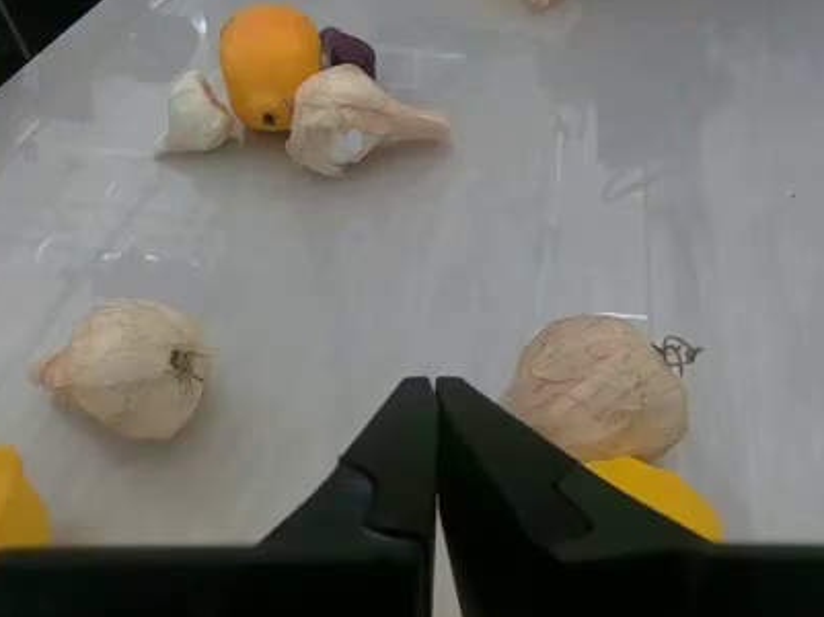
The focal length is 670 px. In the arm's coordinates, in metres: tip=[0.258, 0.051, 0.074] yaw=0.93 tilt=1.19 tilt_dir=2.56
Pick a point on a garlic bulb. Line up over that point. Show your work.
Garlic bulb: pixel (596, 389)
Going straight down, the gripper lands at: (457, 595)
Gap right in the picture ≈ 0.036 m
Gap up in the picture ≈ 0.030 m
Picture right, in the arm's axes = (cos(yaw), sin(yaw)) = (cos(0.93), sin(0.93)) = (0.598, 0.802)
Picture up, in the arm's axes = (-sin(yaw), cos(yaw)) = (-0.802, 0.598)
Move = gap right * picture right + gap up * picture up = 0.036 * (0.598, 0.802) + 0.030 * (-0.802, 0.598) = (-0.003, 0.047) m
New position = tip + move = (0.258, 0.051) + (-0.003, 0.047) = (0.255, 0.098) m
Length of the move = sqrt((-0.003)^2 + 0.047^2) = 0.047 m
Lined up to begin with (within 0.02 m)? 0.047 >= 0.02, so no
